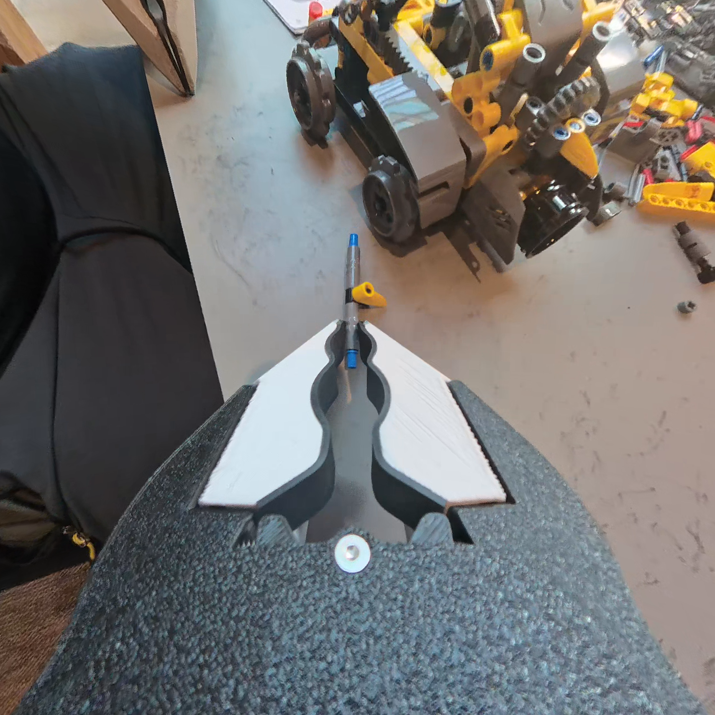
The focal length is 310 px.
Prompt: Does the small yellow connector near (367, 294) or the surface at (187, 500) sit farther from the camera?
Response: the small yellow connector near (367, 294)

Prompt: Next: depth of the vehicle near (464, 107) minus depth of the surface at (260, 687).
Response: 3.5 inches

Prompt: Does the gap between the lens and the wooden beam near (10, 40) exceed 19 inches? Yes or no?
Response: yes

Prompt: Tell me if the table near (544, 426) is nearer to the camera than 3 inches. Yes or no?
Response: no

Prompt: What's the depth of the surface at (503, 45) in this frame?
Response: 4.2 inches

Prompt: What's the distance from my viewpoint to the dark clothing near (86, 227)?
Response: 10.4 inches

Prompt: Estimate how far from the lens the grey axle near (351, 274) is.
Response: 6.2 inches

Prompt: Find the distance between the surface at (120, 212) and the camera.
Response: 11.3 inches

